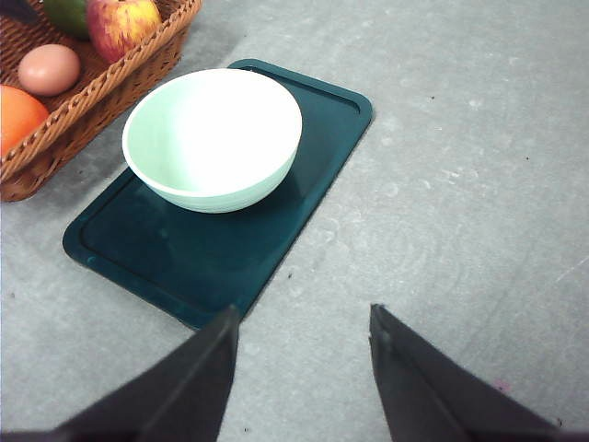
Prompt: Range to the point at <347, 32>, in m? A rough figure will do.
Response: 0.48

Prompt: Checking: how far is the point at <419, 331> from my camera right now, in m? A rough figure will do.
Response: 0.29

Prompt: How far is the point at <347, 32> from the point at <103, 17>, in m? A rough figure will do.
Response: 0.25

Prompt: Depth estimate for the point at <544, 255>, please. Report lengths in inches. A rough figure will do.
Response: 13

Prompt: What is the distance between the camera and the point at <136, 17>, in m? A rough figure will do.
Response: 0.38

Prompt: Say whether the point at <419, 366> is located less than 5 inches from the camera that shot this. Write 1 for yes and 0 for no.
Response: 1

